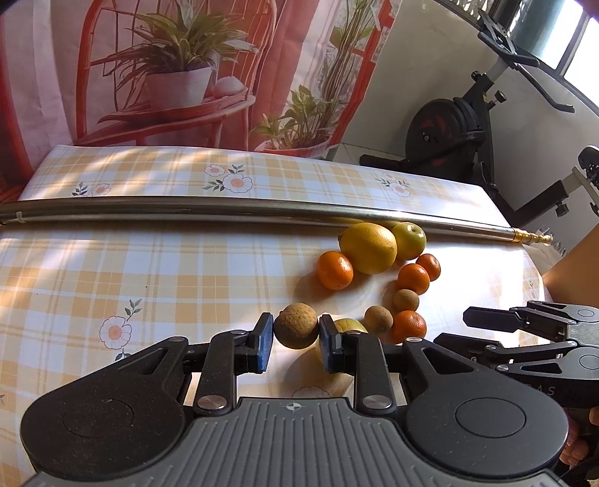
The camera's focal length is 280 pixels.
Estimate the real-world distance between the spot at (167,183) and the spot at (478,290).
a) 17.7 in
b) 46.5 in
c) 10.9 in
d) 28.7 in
a
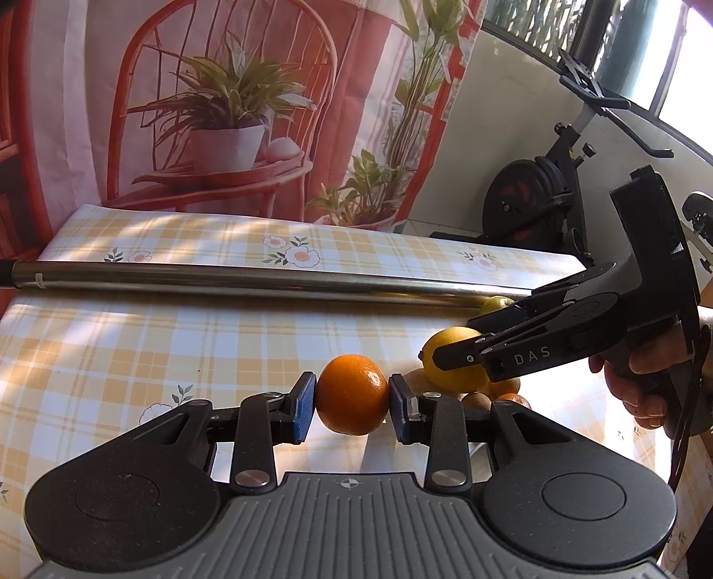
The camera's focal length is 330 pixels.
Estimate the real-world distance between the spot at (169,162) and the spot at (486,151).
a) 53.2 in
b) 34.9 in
a
